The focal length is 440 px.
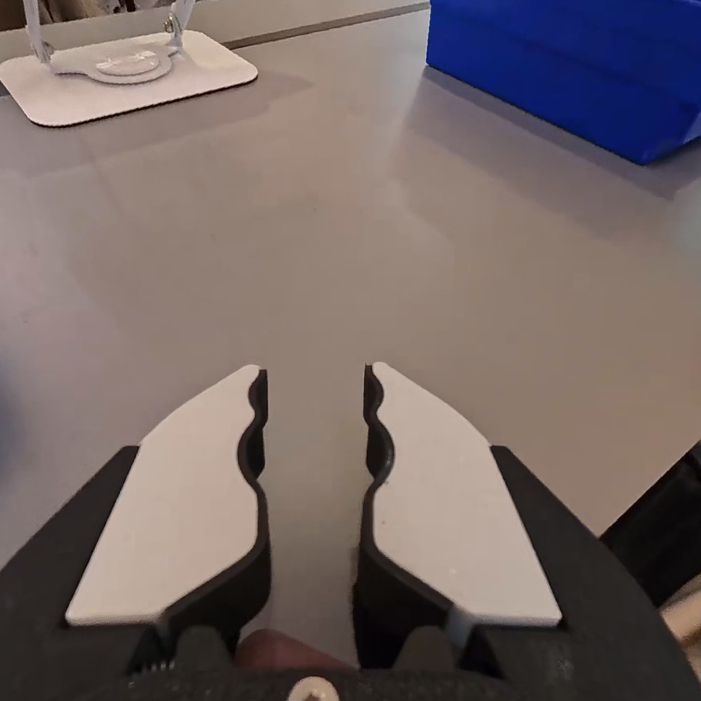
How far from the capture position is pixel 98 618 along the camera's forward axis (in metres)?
0.055

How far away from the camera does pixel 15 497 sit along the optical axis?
17.3 centimetres

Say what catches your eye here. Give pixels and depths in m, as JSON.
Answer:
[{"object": "white stand", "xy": [126, 71], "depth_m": 0.445}, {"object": "grey table", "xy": [306, 229], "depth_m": 0.318}, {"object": "blue box", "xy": [561, 42], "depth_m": 0.412}]

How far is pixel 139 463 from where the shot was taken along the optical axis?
0.273 feet

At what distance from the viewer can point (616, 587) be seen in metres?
0.065

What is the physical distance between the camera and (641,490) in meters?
0.204

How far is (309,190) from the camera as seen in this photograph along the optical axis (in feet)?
1.155

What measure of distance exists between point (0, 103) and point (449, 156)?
0.409m

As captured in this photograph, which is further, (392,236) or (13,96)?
(13,96)

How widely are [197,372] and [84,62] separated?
0.424 metres

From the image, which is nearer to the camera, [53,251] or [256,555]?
[256,555]

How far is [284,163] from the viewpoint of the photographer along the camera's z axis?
0.375 meters

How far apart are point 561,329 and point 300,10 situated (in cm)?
60.4

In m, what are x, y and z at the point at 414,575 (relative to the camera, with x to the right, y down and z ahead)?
(0.010, 0.035, 0.064)

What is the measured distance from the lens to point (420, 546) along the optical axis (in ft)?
0.228

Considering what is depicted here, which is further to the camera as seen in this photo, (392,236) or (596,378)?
(392,236)

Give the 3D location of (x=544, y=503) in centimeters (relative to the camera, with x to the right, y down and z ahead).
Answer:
(3.5, 2.9, 8.0)
